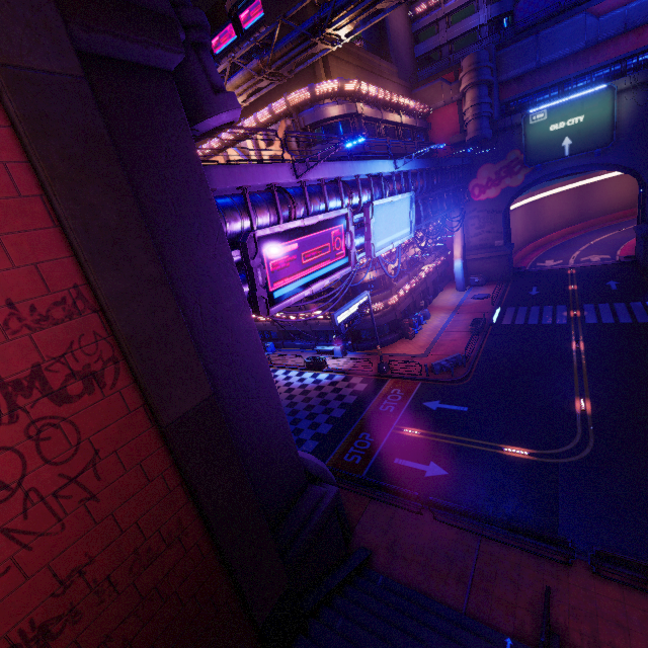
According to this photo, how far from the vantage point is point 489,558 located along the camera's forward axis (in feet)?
40.3

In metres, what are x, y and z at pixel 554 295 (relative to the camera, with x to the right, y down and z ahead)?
(24.55, -3.08, 34.53)

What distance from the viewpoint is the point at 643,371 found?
20.1m

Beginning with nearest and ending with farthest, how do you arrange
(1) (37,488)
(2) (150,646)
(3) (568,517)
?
(1) (37,488)
(2) (150,646)
(3) (568,517)

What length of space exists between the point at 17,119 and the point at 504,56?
155ft

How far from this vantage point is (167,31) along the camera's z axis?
7574mm

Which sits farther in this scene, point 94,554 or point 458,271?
point 458,271

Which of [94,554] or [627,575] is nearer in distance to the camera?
[94,554]

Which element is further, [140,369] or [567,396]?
[567,396]

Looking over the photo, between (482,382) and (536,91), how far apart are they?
117ft

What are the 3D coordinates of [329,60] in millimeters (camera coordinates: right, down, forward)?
(465, -22031, 27062)

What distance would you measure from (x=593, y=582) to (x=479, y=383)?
13.3 metres

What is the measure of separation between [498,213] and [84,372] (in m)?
45.6

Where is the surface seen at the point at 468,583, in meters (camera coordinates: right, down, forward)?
(5.20, 9.36, 11.68)

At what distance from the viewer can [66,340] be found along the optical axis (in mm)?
5469

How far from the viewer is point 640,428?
1623cm

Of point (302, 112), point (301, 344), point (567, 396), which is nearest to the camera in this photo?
point (567, 396)

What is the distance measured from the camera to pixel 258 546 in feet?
27.5

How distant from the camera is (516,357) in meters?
25.0

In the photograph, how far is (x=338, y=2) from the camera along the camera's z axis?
18.5 metres

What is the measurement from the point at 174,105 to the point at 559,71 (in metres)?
44.1

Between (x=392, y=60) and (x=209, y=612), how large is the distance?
165 feet

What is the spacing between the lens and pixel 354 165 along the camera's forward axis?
17078mm
